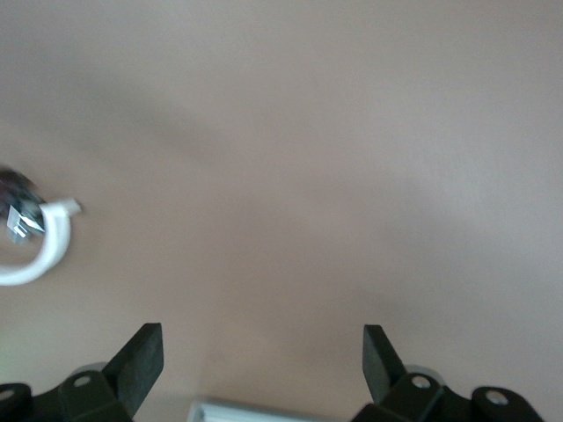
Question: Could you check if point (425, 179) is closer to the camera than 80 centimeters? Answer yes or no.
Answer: Yes.

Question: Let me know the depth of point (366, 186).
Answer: 39.0 centimeters.

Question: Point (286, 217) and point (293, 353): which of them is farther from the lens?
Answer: Point (293, 353).

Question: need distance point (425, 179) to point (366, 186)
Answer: 6.7 centimeters.

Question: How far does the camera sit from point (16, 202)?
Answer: 38.0 centimeters.

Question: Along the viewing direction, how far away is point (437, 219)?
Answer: 40.3 centimeters.

